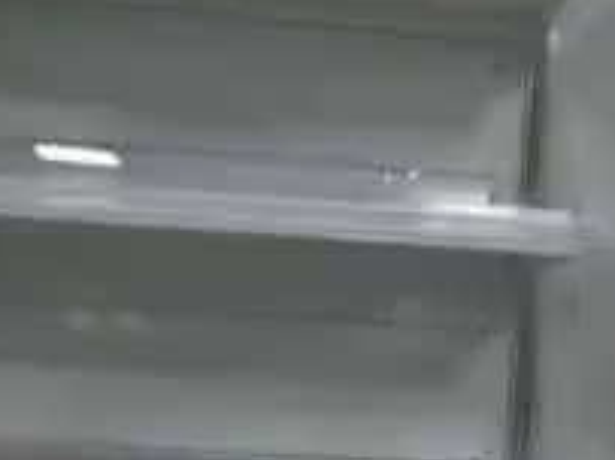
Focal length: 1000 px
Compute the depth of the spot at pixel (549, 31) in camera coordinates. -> I'd estimate 1.46 m.
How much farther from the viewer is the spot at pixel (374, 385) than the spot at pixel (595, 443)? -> It's 0.42 m deeper.
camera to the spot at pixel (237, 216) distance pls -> Close to 1.12 m.
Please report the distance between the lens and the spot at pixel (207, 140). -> The camera is 1.53 m from the spot at pixel (207, 140).
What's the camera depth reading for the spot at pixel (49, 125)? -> It's about 1.52 m away.
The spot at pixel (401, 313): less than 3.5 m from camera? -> yes
